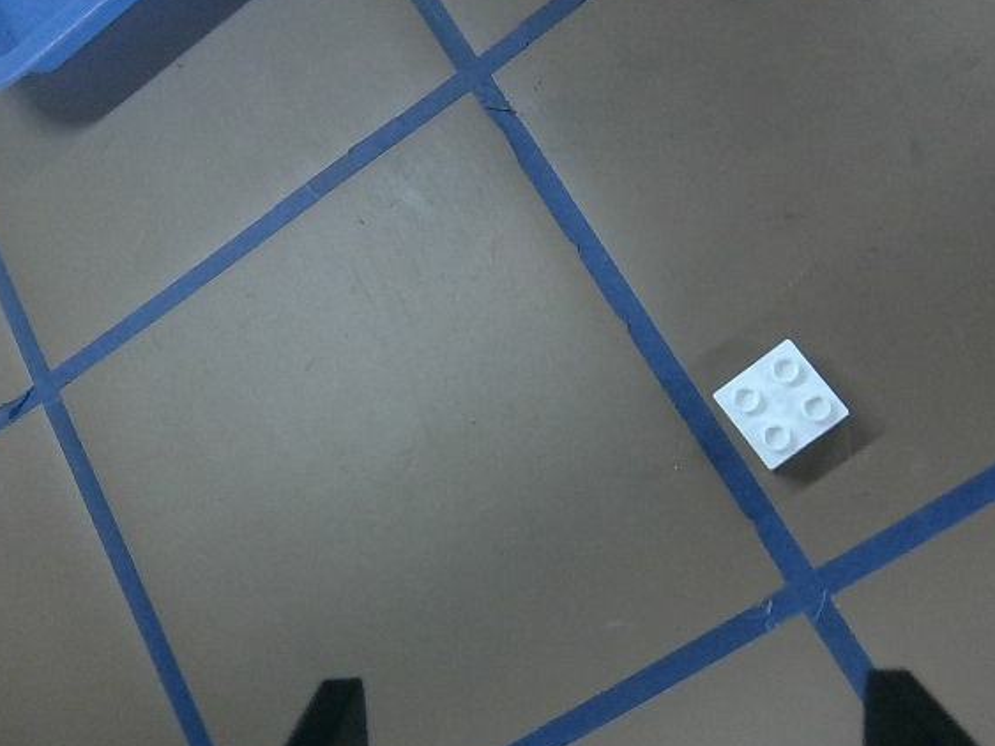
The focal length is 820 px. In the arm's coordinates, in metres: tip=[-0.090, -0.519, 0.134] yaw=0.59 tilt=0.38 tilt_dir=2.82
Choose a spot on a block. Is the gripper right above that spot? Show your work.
Block: at (780, 400)
Where the gripper would land: (678, 628)
Error right in the picture ≈ 0.040 m
Error up in the picture ≈ 0.076 m
Picture right, in the arm's axes = (cos(yaw), sin(yaw)) = (cos(0.59), sin(0.59)) = (0.831, 0.556)
Picture up, in the arm's axes = (-sin(yaw), cos(yaw)) = (-0.556, 0.831)
Move = error right × picture right + error up × picture up = 0.040 × (0.831, 0.556) + 0.076 × (-0.556, 0.831) = (-0.009, 0.085) m
New position = tip + move = (-0.090, -0.519) + (-0.009, 0.085) = (-0.099, -0.434) m
Distance to move = √((-0.009)² + 0.085²) = 0.085 m
Lined up (within 0.02 m)? 0.085 ≥ 0.02, so no
